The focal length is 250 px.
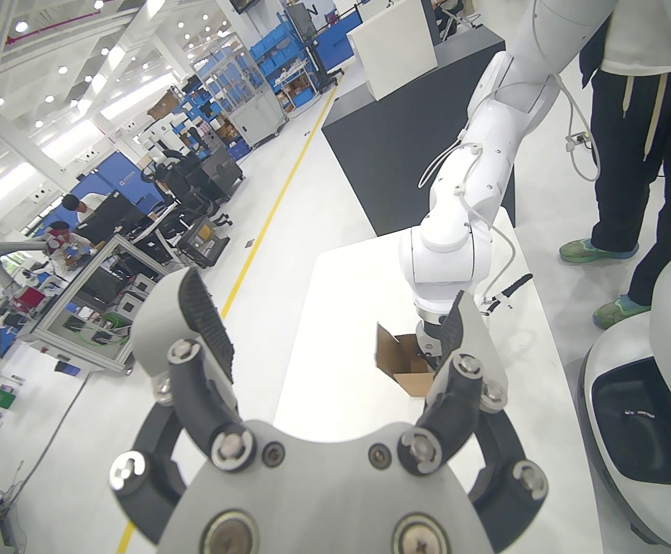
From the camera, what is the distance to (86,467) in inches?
76.18

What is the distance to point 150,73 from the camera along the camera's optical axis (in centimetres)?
658.8

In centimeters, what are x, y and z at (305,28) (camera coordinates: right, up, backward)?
(-52.2, 615.2, -576.9)

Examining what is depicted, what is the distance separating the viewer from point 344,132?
3.641 feet

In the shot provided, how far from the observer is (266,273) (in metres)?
2.323

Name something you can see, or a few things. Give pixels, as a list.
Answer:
- carton (400, 358)

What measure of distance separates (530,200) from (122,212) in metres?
3.596

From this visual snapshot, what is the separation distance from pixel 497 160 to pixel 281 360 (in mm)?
1563

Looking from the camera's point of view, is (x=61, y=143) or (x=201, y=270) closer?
(x=201, y=270)

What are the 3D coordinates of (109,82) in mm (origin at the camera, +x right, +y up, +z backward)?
(-5859, 5303, -6111)

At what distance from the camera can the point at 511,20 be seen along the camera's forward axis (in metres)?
3.149

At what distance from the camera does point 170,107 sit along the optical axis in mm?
6537

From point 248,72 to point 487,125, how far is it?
23.325 ft

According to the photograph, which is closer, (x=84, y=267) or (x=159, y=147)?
(x=84, y=267)

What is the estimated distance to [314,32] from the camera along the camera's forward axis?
5958 millimetres

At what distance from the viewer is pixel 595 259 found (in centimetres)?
104.9

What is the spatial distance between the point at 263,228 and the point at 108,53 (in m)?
7.979

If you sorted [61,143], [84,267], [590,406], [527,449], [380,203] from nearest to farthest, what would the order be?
[527,449] → [590,406] → [380,203] → [84,267] → [61,143]
